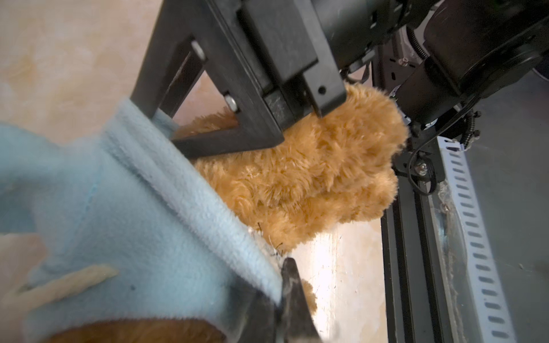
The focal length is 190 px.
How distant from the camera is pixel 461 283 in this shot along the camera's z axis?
7.90 inches

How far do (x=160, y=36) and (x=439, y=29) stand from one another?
249mm

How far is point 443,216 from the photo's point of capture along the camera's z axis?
0.745 ft

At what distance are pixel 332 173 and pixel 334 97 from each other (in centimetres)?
4.5

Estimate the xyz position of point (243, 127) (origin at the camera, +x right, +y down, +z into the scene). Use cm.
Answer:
(-1.5, -1.5, 8.5)

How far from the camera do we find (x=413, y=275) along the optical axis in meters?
0.20

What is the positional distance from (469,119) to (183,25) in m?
0.39

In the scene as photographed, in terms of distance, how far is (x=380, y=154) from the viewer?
104 millimetres

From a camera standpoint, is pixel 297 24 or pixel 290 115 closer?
pixel 297 24

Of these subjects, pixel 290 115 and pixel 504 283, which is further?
pixel 504 283

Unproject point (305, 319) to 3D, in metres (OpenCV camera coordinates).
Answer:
(0.009, 0.049, 0.064)

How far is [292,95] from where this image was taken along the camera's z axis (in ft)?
0.28

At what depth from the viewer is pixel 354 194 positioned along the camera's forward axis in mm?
113

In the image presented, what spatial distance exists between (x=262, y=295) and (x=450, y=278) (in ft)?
0.78

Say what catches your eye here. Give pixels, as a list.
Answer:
- light blue hoodie [133, 208]

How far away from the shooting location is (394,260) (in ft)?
0.67

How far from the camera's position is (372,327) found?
17.6 centimetres

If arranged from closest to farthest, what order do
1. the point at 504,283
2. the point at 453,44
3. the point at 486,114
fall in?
the point at 453,44 → the point at 504,283 → the point at 486,114
